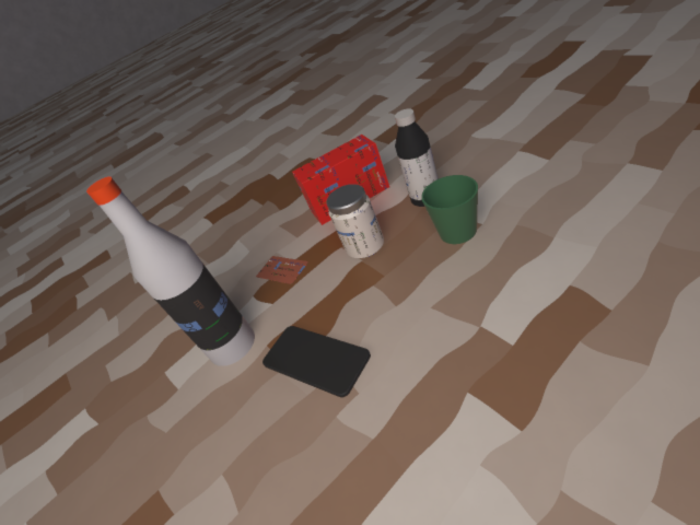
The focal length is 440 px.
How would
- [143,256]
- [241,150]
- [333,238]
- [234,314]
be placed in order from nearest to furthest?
[143,256]
[234,314]
[333,238]
[241,150]

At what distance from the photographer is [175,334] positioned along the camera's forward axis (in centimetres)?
74.4

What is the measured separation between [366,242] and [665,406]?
42.4 centimetres

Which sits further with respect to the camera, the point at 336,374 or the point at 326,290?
the point at 326,290

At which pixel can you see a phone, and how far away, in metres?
[317,360], 0.593 metres

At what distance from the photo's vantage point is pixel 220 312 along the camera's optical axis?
605 mm

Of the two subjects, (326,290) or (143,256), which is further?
(326,290)

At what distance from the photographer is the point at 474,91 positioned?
3.366 ft

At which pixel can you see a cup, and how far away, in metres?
(456, 218), 0.634 metres

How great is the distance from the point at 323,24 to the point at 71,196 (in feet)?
4.156

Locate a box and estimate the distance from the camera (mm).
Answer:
(339, 172), 791 mm

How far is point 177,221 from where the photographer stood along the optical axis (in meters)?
1.041

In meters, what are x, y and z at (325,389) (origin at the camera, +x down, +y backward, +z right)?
(0.160, -0.557, -0.031)

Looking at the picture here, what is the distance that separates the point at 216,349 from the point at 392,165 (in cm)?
50.7

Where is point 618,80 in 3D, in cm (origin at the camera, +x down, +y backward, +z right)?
(-35.3, -86.0, 52.1)

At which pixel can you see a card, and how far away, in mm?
(282, 269), 774 mm

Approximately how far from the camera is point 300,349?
61.7cm

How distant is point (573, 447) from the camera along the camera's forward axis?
42.4 centimetres

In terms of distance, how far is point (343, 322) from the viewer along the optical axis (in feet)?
2.095

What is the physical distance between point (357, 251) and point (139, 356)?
0.400 m

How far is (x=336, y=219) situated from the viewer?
67.5 cm
